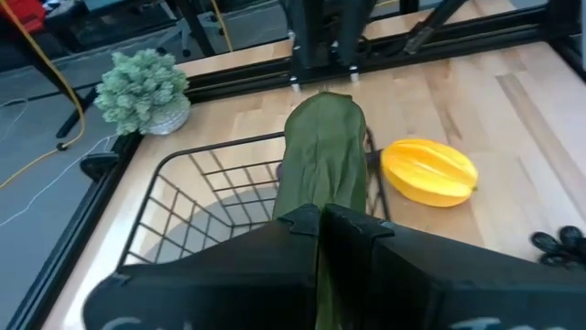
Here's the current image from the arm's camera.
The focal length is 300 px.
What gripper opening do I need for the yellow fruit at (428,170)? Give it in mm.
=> Roughly 68 mm.
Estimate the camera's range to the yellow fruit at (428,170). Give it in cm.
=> Looks like 31.8 cm.
